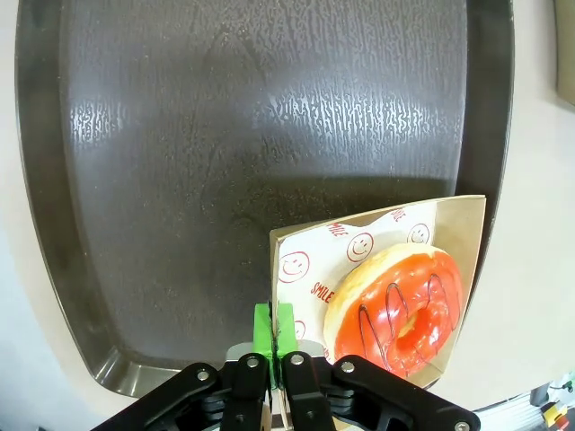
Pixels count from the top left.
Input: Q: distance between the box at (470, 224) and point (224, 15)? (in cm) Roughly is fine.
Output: 19
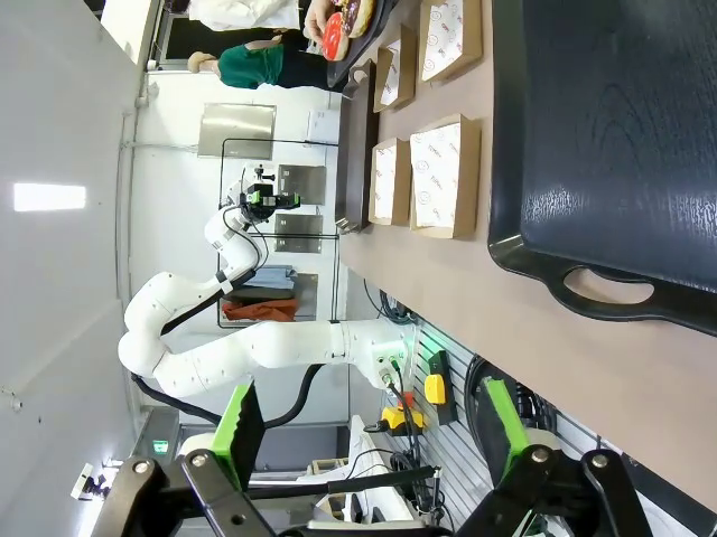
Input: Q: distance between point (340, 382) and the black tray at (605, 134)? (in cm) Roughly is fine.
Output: 457
